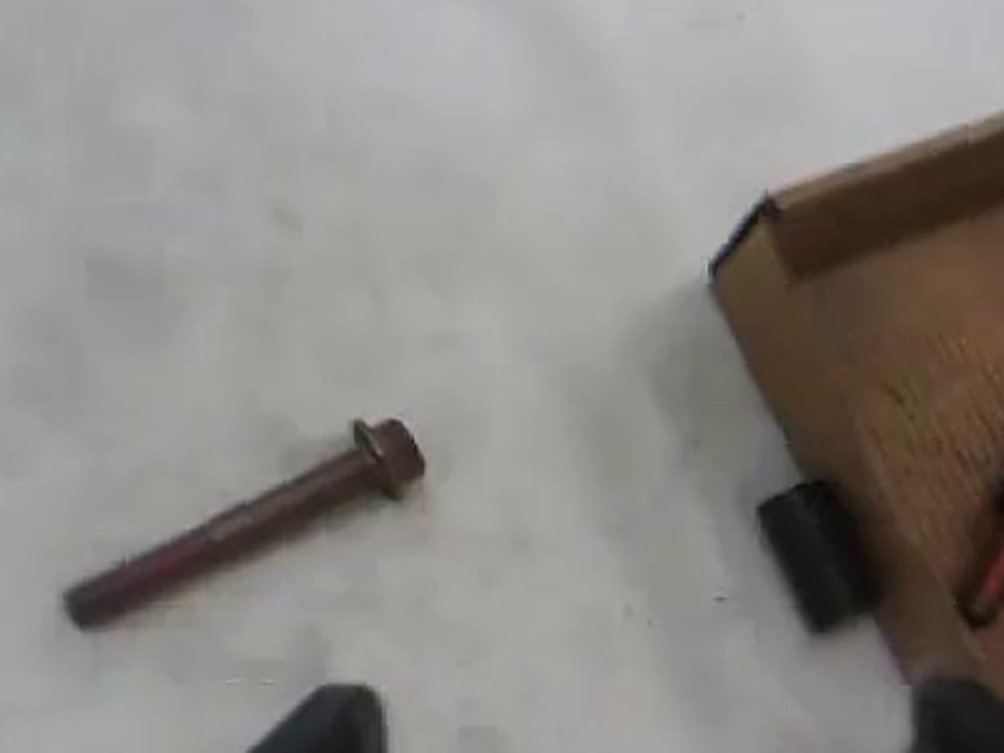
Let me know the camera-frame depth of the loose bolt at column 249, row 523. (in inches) Around 9.9 in.
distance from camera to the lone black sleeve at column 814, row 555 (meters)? Around 0.286 m.
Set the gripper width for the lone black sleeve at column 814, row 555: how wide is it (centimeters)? Around 2.1 cm.
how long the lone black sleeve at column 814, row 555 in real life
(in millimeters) Around 34 mm.
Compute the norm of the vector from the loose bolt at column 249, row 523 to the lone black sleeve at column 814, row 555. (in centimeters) Around 12.5 cm.
